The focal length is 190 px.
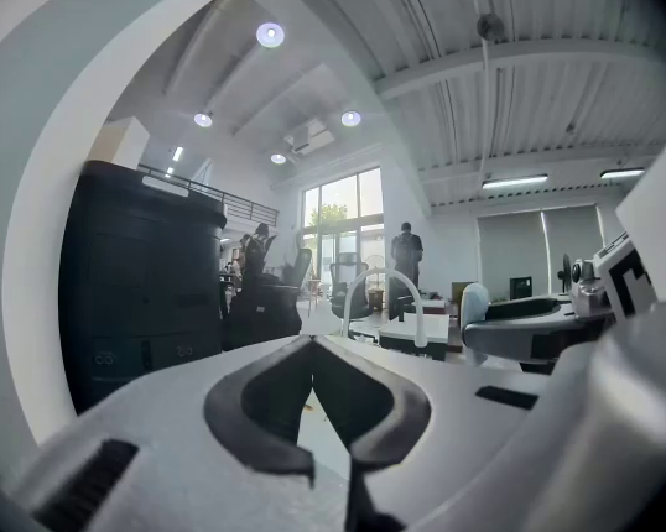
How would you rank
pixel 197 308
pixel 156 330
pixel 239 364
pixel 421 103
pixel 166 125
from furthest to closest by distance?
1. pixel 166 125
2. pixel 421 103
3. pixel 197 308
4. pixel 156 330
5. pixel 239 364

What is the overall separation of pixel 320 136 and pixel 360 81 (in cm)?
454.2

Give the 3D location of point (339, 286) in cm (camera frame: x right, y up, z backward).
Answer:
(9.1, -26.9, -245.4)

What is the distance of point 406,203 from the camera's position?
4568mm

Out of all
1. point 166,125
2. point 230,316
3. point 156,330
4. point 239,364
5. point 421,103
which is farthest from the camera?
point 166,125

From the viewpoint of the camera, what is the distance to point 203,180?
4.607 meters

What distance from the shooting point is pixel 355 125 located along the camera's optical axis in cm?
449.5

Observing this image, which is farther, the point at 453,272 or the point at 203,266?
the point at 453,272

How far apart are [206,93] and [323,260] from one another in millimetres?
6483

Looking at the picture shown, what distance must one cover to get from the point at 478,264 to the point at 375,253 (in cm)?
262.7

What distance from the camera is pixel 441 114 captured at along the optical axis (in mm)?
1601

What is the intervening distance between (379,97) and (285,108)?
428.4 centimetres

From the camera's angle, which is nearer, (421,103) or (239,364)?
(239,364)

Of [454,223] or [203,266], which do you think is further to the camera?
[454,223]

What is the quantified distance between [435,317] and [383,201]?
13.410 ft

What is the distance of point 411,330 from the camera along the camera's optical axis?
1.148 meters

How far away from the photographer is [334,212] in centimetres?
602.1

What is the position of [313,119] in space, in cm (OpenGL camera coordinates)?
(-44.6, 410.5, -427.6)

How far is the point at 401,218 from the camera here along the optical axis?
4.663m

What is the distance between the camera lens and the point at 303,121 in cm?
452.9

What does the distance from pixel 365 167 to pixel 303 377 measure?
6.109 meters

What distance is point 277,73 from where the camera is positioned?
293.2 cm

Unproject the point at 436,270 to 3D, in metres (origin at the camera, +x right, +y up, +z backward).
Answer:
(2.475, -0.142, -4.272)
